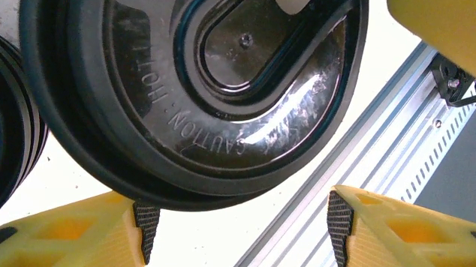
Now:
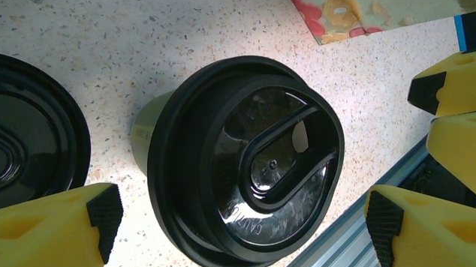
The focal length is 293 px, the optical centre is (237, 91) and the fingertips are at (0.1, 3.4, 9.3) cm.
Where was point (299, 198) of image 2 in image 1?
[302, 85]
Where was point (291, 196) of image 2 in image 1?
[287, 84]
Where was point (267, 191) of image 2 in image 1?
[246, 86]
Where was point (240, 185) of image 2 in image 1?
[187, 87]
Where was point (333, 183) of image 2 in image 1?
[357, 50]
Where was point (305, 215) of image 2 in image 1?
[319, 108]
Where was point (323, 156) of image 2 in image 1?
[333, 10]
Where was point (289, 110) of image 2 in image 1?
out of view
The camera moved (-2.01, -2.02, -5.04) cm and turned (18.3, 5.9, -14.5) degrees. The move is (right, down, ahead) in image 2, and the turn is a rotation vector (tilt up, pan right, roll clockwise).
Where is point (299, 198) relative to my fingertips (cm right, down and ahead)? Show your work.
In image 1: (302, 85)
Lens distortion: small
Corrected for the turn = (302, 85) rotated by (-18.3, -5.9, 14.5) degrees = (261, 193)
Disparity in x = 261 - 299 = -38 px
Pixels from centre = 261 - 237 = 24 px
Depth = (focal length × move right - pixels from centre × move ahead) / disparity = (293 × (-2.01) - 24 × (-5.04)) / (-38) = (-588.93 - (-120.96)) / (-38) = -467.97 / (-38) = 12.3 cm
Right of the camera = (x - centre x) × depth / focal length = (299 - 237) × 12.3 / 293 = 2.6 cm
Down from the camera = (y - centre y) × depth / focal length = (198 - 91) × 12.3 / 293 = 4.5 cm
Offset = (right, down, depth) - fingertips = (2.6, 4.5, 12.3) - (0.1, 3.4, 9.3) = (2.5, 1.1, 3.0) cm
Is that point where the fingertips would close? no
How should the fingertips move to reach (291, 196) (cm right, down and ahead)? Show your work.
In image 1: (287, 84)
Lens distortion: small
Corrected for the turn = (287, 84) rotated by (-18.3, -5.9, 14.5) degrees = (246, 188)
Disparity in x = 246 - 291 = -45 px
Pixels from centre = 246 - 237 = 9 px
Depth = (focal length × move right - pixels from centre × move ahead) / disparity = (293 × (-2.01) - 9 × (-5.04)) / (-45) = (-588.93 - (-45.36)) / (-45) = -543.57 / (-45) = 12.1 cm
Right of the camera = (x - centre x) × depth / focal length = (291 - 237) × 12.1 / 293 = 2.2 cm
Down from the camera = (y - centre y) × depth / focal length = (196 - 91) × 12.1 / 293 = 4.3 cm
Offset = (right, down, depth) - fingertips = (2.2, 4.3, 12.1) - (0.1, 3.4, 9.3) = (2.1, 0.9, 2.8) cm
Is that point where the fingertips would close? no
